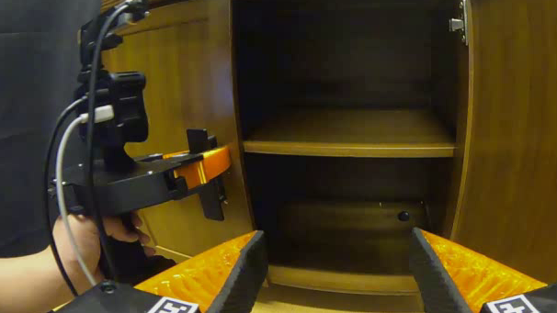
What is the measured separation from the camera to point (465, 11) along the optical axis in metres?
0.205

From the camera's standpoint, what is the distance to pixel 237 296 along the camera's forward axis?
111 mm

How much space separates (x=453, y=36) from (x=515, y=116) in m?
0.178

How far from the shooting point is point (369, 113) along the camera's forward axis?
19.39 inches

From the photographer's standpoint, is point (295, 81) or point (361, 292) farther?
point (295, 81)

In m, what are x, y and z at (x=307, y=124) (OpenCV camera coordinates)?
(0.044, -0.056, 0.451)

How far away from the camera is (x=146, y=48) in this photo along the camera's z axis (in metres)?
0.352

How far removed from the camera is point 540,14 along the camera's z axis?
0.316ft

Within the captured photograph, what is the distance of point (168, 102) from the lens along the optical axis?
373mm

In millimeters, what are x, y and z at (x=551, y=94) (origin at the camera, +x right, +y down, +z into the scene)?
(148, -33, 107)

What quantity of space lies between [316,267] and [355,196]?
290 mm

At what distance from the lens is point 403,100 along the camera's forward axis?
0.576 meters

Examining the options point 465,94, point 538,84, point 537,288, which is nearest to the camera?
point 537,288

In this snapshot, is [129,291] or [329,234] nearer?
[129,291]

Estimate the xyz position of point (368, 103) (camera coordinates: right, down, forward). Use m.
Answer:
(0.193, -0.130, 0.606)

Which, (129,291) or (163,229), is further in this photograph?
(163,229)

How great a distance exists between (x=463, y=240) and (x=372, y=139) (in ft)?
0.593

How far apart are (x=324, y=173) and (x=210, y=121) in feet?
1.393

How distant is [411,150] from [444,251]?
21.1 cm

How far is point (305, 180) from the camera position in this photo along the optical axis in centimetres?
75.0

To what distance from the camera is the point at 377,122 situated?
43.0 cm

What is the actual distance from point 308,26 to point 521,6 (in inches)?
20.22

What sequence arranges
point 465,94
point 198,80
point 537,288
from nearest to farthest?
1. point 537,288
2. point 465,94
3. point 198,80
